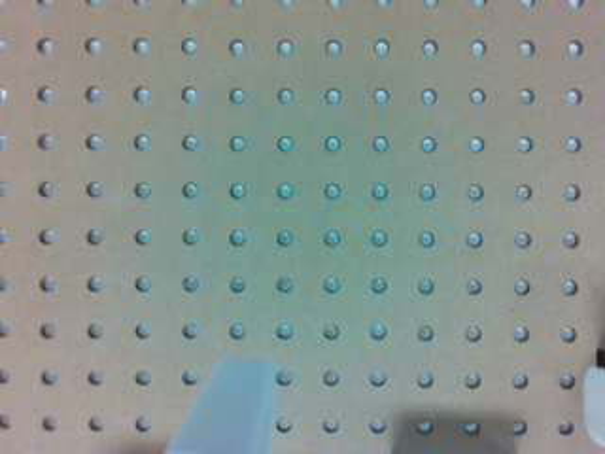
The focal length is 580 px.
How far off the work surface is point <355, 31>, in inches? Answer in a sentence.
Relative to the work surface, the height of point <355, 31> is 0.0 inches.
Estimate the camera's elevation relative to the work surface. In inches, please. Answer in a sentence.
The camera is 12.2 inches above the work surface.
